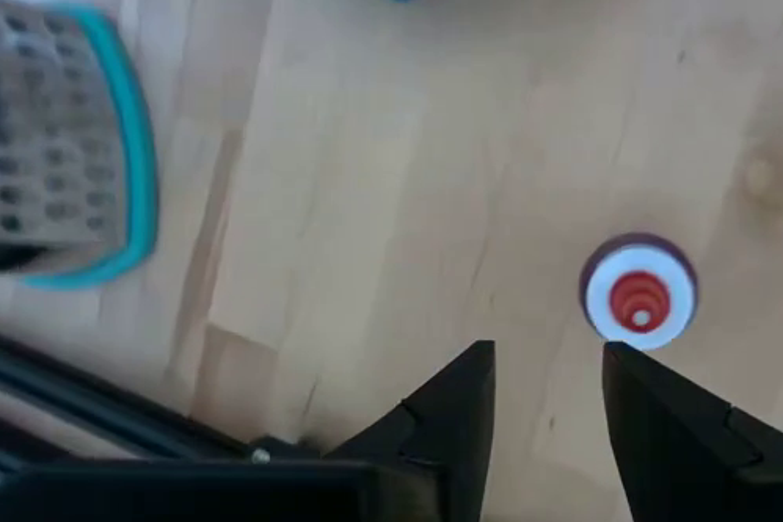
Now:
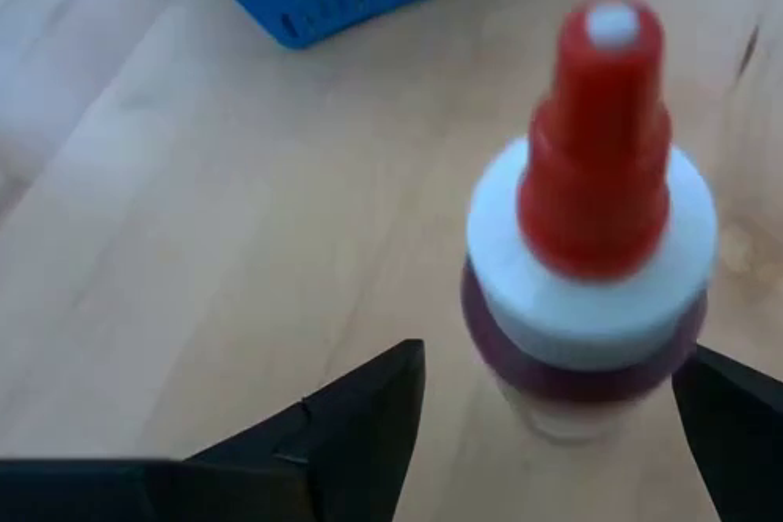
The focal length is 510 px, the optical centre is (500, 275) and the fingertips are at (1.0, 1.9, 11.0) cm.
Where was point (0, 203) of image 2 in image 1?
[227, 156]
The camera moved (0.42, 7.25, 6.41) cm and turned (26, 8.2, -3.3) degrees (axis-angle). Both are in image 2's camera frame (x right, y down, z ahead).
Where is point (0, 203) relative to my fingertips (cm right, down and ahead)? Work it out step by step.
Same point in image 1: (227, 156)
Lens distortion: small
Corrected for the turn = (227, 156) rotated by (-26, -8.2, 3.3) degrees = (128, 372)
Disparity in y = 372 − 203 = 169 px
Pixels from centre = 372 − 275 = 97 px
Depth = (focal length × move down − pixels from centre × move ahead) ÷ disparity = (510 × 7.25 − 97 × 6.41) ÷ 169 = (3697.5 − 621.77) ÷ 169 = 3075.73 ÷ 169 = 18.2 cm
Right of the camera ≈ -18.1 cm
Down from the camera ≈ -2.6 cm
Offset = (right, down, depth) − fingertips = (-18.1, -2.6, 18.2) − (1.0, 1.9, 11.0) = (-19.1, -4.5, 7.2) cm
Is that point where the fingertips would close? no
